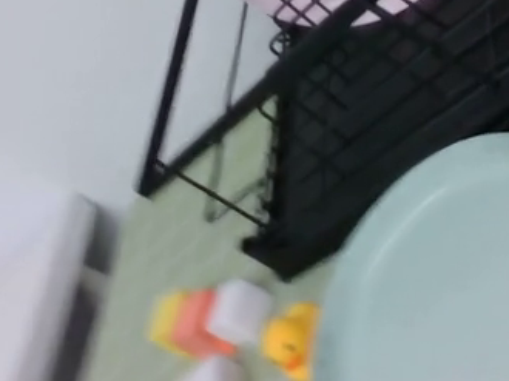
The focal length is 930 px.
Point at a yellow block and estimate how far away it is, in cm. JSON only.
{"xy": [167, 304], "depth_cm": 68.6}
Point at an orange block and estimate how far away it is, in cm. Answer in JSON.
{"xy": [192, 335], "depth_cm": 65.0}
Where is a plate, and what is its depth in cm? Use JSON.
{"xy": [475, 249], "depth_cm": 48.9}
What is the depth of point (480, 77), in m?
0.503
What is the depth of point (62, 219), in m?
1.051
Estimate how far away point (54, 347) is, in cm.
96.9
